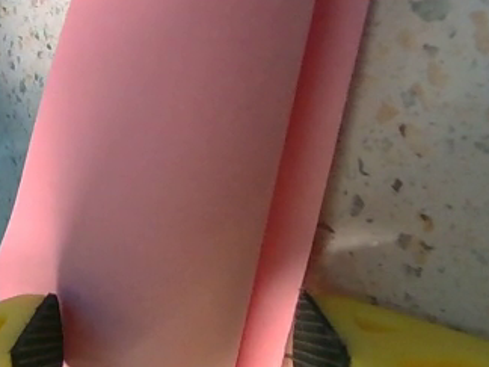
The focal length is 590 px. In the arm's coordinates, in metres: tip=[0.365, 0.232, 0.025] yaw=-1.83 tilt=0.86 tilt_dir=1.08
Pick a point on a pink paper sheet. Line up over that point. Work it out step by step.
Pink paper sheet: pixel (148, 189)
Going straight down, the gripper lands at: (178, 323)
Gap right in the image ≈ -0.003 m
Gap up in the image ≈ 0.023 m
Image right, in the arm's axes = (cos(yaw), sin(yaw)) = (cos(-1.83), sin(-1.83)) = (-0.256, -0.967)
Image up, in the arm's axes = (-sin(yaw), cos(yaw)) = (0.967, -0.256)
Move = gap right · image right + gap up · image up = -0.003 · (-0.256, -0.967) + 0.023 · (0.967, -0.256) = (0.023, -0.003) m
Target = tip + move = (0.365, 0.232) + (0.023, -0.003) = (0.388, 0.229) m
Distance to move = √(0.023² + (-0.003)²) = 0.023 m
Lined up to begin with (within 0.02 m)? 0.023 ≥ 0.02, so no
